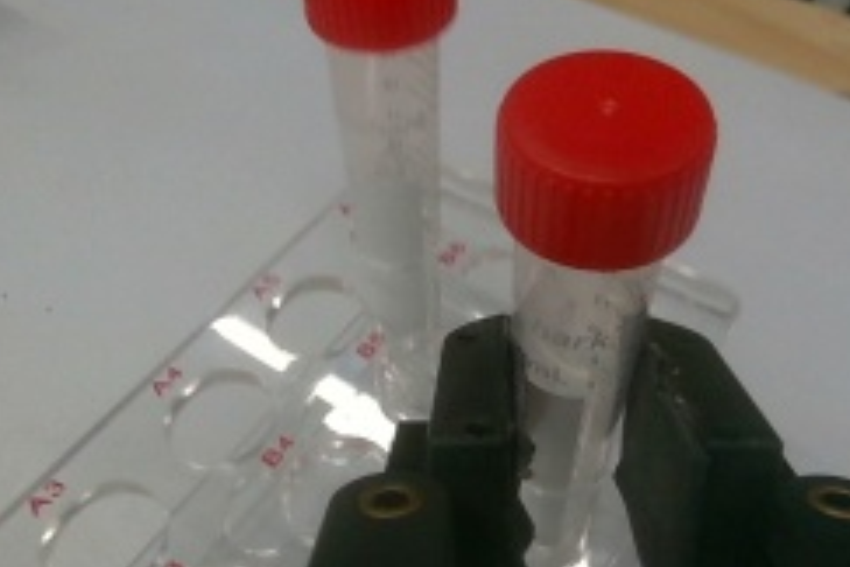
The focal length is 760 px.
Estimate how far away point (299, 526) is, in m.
0.11
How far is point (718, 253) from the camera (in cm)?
24.2
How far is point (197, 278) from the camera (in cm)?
22.8
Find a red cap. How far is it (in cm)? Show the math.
Location: (606, 127)
Edges: (606, 54), (606, 267)
Size in the image = 267 - 54 = 213 px
Real size ≈ 1.8 cm
Depth = focal length * real size / size in the image = 760 * 1.8 / 213 = 6.4 cm
